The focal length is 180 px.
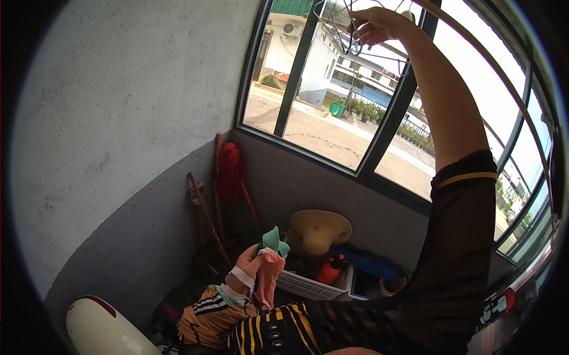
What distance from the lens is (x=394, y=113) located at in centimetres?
68.0

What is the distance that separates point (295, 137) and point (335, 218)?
282.4cm

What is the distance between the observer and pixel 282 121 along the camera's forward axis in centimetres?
95.0

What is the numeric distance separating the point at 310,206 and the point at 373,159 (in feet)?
1.971

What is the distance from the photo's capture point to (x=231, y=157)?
3.072 ft

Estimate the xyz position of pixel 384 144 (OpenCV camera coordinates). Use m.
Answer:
(0.452, -0.138, 0.761)

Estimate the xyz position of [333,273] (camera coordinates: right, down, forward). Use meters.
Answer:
(0.310, 0.684, 1.078)

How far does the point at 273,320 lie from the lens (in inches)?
16.70

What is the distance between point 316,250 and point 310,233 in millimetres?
113

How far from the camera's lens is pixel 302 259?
4.075 ft

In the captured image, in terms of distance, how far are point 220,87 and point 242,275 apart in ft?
2.499

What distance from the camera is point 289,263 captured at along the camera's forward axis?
1.229 metres

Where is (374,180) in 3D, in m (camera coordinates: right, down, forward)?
(0.444, 0.039, 0.860)

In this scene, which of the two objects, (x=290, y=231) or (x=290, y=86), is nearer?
(x=290, y=86)

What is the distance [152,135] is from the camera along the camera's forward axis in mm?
475

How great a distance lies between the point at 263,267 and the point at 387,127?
75.6 centimetres

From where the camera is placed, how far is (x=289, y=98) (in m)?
0.883

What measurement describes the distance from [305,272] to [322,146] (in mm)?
2745

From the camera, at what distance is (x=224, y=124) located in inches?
35.24
